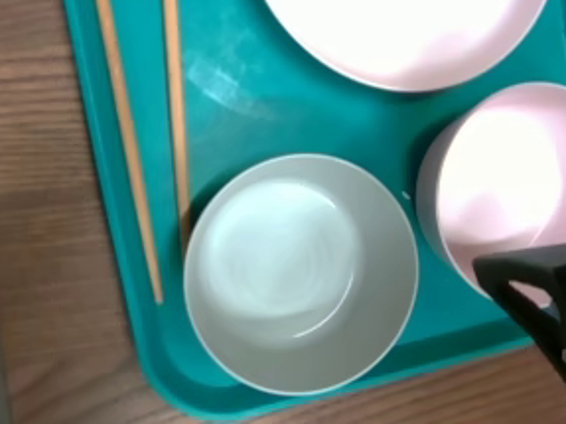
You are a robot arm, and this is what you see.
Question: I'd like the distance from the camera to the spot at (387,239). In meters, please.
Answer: 0.346 meters

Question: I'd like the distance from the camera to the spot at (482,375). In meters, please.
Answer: 0.403 meters

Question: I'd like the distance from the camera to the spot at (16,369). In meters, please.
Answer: 0.330 meters

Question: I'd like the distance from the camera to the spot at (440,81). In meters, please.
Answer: 0.363 meters

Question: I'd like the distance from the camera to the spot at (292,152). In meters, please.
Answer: 0.360 meters

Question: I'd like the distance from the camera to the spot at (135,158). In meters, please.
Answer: 0.335 meters

